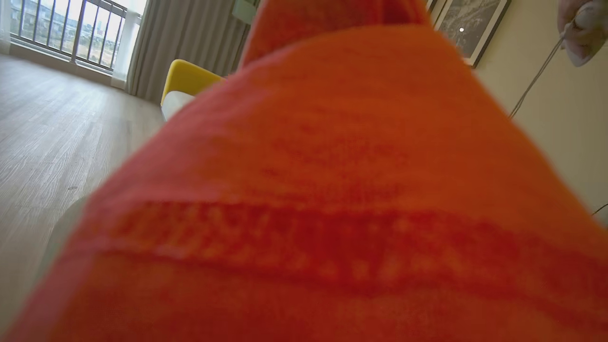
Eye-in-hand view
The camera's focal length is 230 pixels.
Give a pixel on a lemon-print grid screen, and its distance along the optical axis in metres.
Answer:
I'd need a view that shows the lemon-print grid screen, and this one doesn't.
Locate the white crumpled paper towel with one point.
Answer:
I don't see a white crumpled paper towel.
